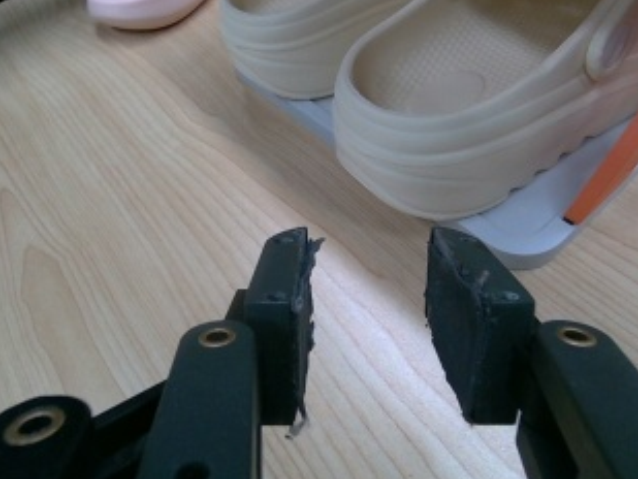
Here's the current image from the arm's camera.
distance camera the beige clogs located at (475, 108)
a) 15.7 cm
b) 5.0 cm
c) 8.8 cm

a)

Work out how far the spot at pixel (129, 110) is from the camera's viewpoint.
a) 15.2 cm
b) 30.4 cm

b)

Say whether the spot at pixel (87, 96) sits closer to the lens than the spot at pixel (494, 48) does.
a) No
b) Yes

a)

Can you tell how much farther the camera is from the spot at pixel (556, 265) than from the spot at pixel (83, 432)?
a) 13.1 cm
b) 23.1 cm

a)

